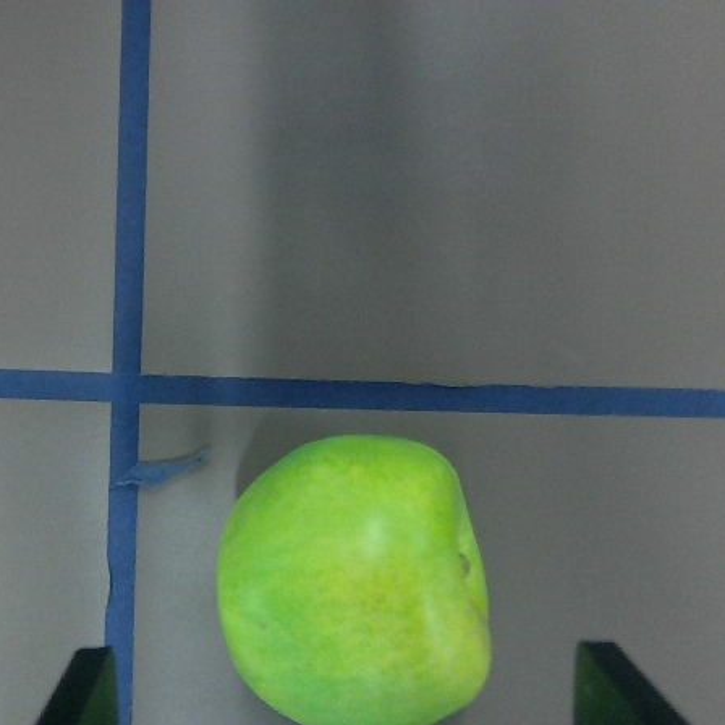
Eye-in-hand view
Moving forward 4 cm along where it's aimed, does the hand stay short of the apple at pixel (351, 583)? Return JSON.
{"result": false}
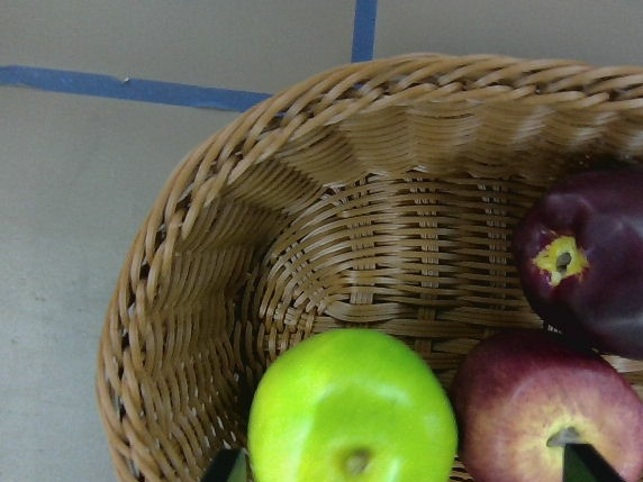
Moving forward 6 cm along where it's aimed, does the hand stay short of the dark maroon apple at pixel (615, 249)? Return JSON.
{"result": false}
